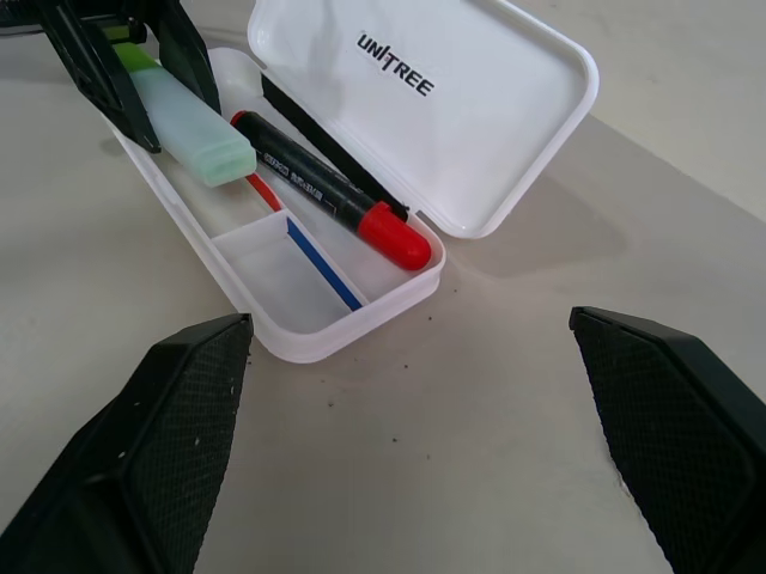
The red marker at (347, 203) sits 20.9 centimetres from the camera.
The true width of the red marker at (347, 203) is 1.6 centimetres.
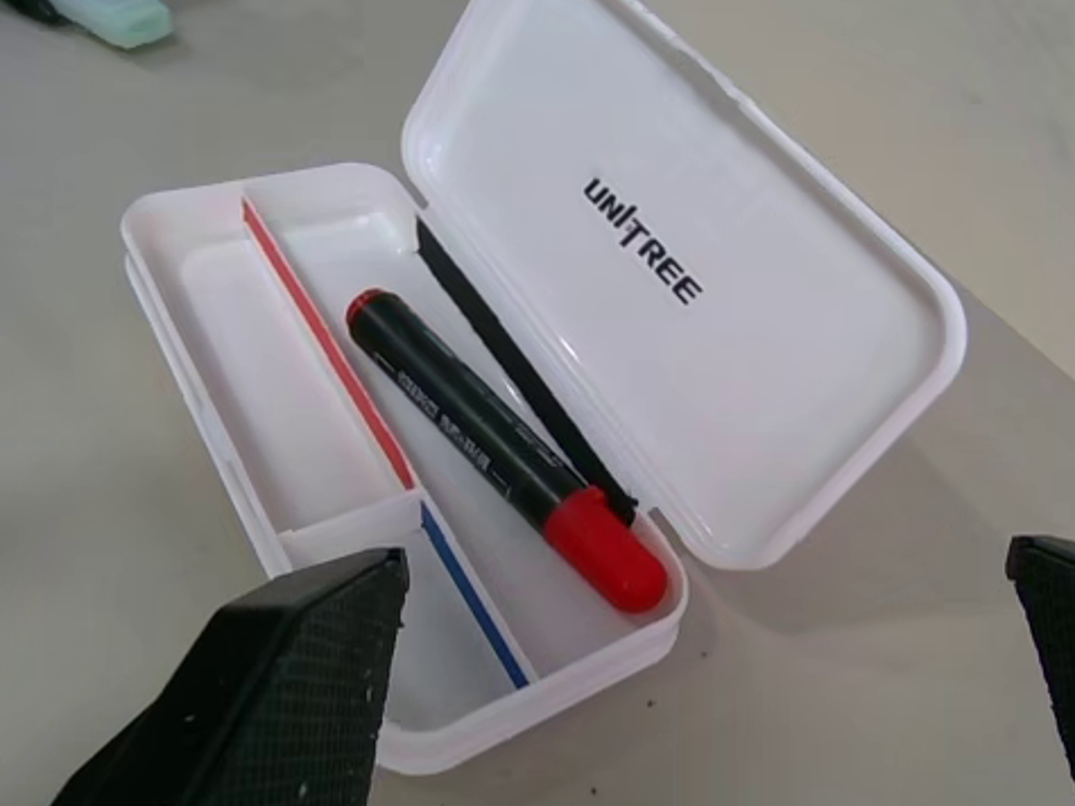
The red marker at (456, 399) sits 22.9 centimetres from the camera.
